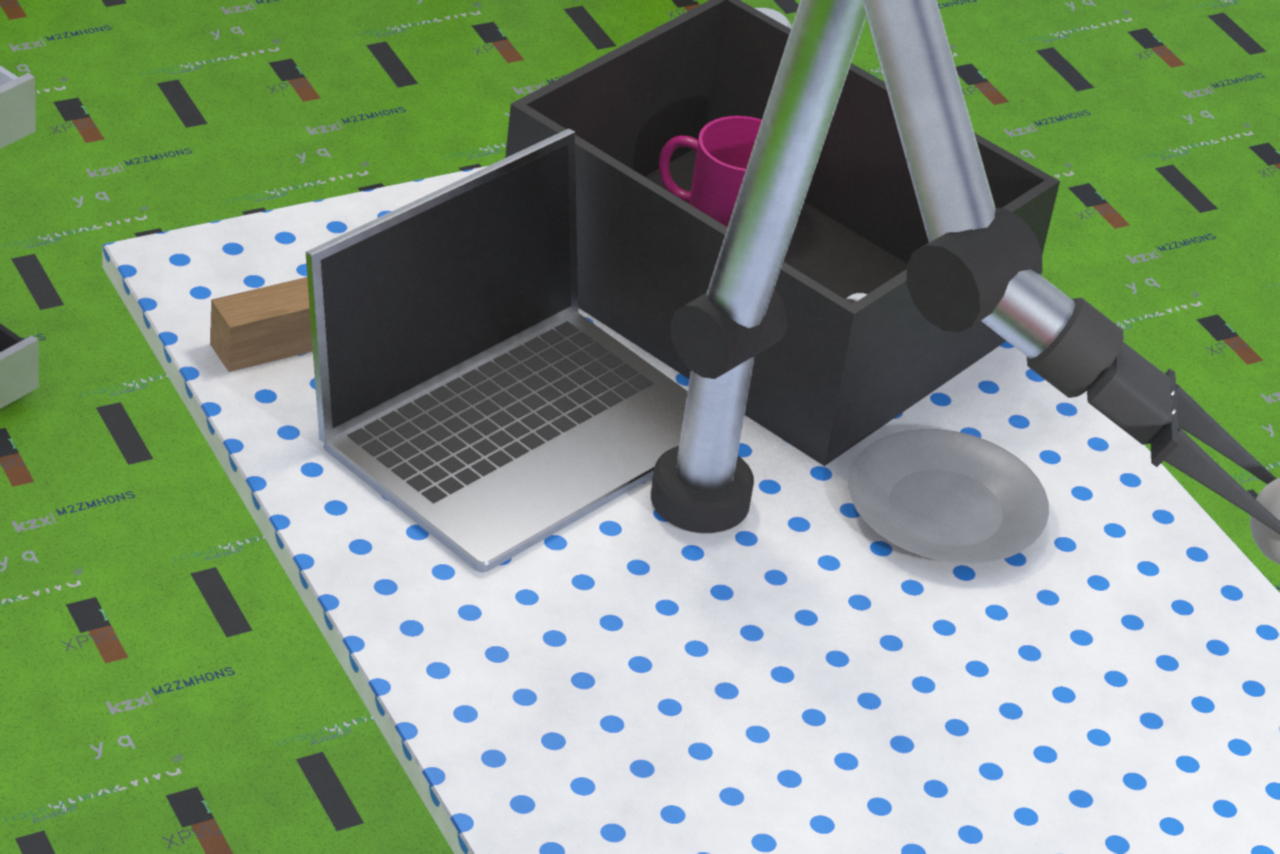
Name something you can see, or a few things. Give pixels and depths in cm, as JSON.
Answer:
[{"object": "laptop", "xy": [481, 363], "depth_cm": 280.1}, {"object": "plate", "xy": [948, 496], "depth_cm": 274.5}]

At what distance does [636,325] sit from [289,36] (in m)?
2.163

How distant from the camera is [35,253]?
439.7cm

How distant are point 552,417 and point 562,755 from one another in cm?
39.6

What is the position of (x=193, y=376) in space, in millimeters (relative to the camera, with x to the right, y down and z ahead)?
(-391, -44, 2762)

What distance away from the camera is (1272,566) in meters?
4.178

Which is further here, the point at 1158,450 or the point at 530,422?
the point at 530,422

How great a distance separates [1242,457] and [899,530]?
0.483 metres

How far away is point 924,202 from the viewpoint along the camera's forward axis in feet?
7.233

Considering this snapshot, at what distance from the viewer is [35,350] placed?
4.104 m

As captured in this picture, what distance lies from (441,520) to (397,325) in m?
0.184

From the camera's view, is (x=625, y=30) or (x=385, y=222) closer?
(x=385, y=222)

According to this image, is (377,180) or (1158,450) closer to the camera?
(1158,450)

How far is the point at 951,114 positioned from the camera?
2208 millimetres

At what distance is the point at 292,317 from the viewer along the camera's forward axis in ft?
9.083

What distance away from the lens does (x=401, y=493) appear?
2.656 metres

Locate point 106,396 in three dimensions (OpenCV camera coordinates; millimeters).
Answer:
(-707, -40, 4179)

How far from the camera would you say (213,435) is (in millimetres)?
2720
